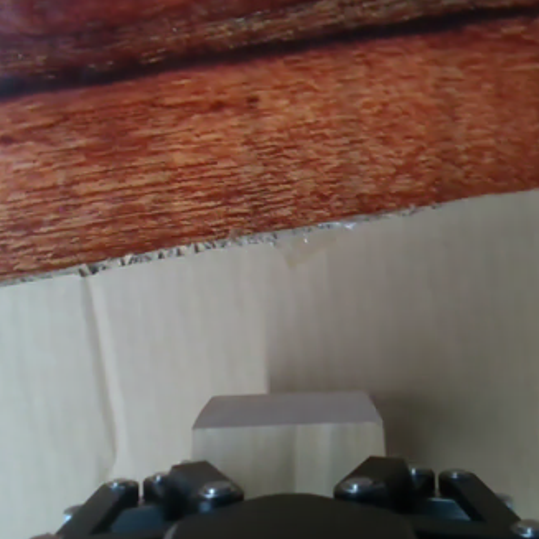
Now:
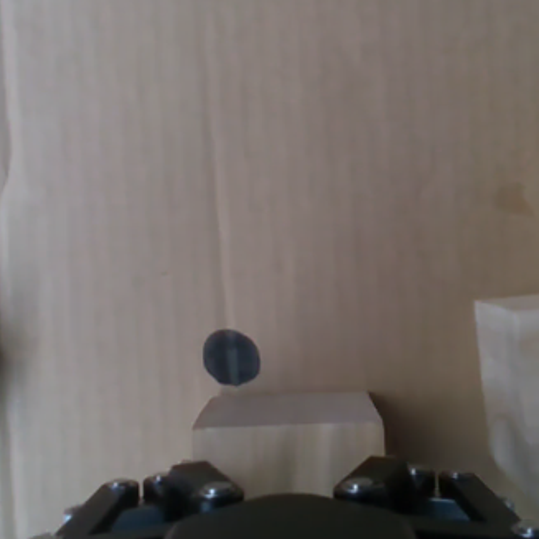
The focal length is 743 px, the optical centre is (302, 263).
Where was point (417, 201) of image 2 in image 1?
[499, 452]
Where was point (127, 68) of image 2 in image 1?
[216, 347]
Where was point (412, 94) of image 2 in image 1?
[487, 352]
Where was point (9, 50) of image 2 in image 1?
[104, 338]
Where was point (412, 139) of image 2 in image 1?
[490, 394]
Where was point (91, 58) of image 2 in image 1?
[181, 340]
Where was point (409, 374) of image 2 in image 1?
out of view
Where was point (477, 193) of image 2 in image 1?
out of view
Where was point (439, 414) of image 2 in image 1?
out of view
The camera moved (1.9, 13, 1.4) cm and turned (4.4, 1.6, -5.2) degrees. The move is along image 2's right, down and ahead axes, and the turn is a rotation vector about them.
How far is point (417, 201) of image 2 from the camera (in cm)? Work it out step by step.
Match in image 1: (499, 452)
Lens distortion: small
Without the rotation = (499, 452) rotated by (-4.4, -1.6, 5.2) degrees = (461, 529)
Shift in y = 529 - 201 = 328 px
Pixels from centre = 529 - 263 = 266 px
Depth = (focal length · move down - pixels from centre · move ahead) / shift = (743 · 13 - 266 · 1.4) / 328 = (9659 - 372.4) / 328 = 9286.6 / 328 = 28.3 cm
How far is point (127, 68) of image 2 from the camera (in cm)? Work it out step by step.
Match in image 1: (216, 347)
Lens distortion: small
Without the rotation = (216, 347) rotated by (-4.4, -1.6, 5.2) degrees = (184, 397)
Shift in y = 397 - 68 = 329 px
Pixels from centre = 397 - 263 = 134 px
Depth = (focal length · move down - pixels from centre · move ahead) / shift = (743 · 13 - 134 · 1.4) / 329 = (9659 - 187.6) / 329 = 9471.4 / 329 = 28.8 cm
